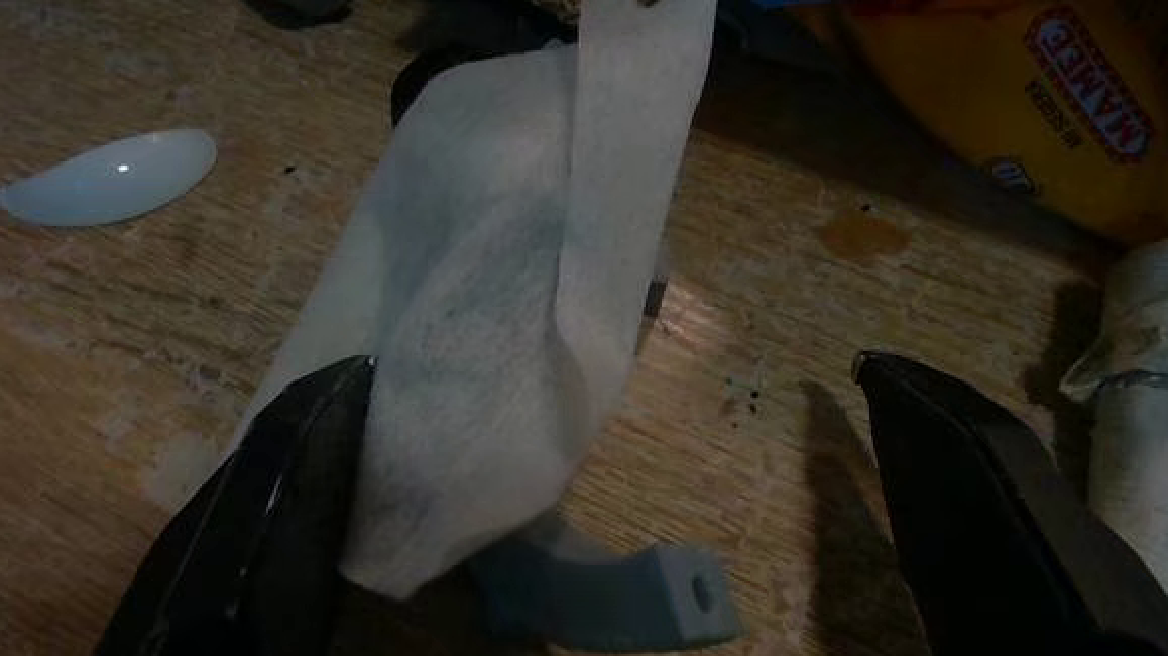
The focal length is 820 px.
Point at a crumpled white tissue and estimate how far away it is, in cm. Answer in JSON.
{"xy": [519, 293], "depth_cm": 9.1}
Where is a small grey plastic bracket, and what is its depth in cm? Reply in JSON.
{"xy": [608, 600], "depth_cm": 11.3}
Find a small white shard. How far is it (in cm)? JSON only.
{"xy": [105, 178], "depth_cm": 16.6}
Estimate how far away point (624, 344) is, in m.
0.090
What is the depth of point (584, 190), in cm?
9.4
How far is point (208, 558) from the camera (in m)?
0.069
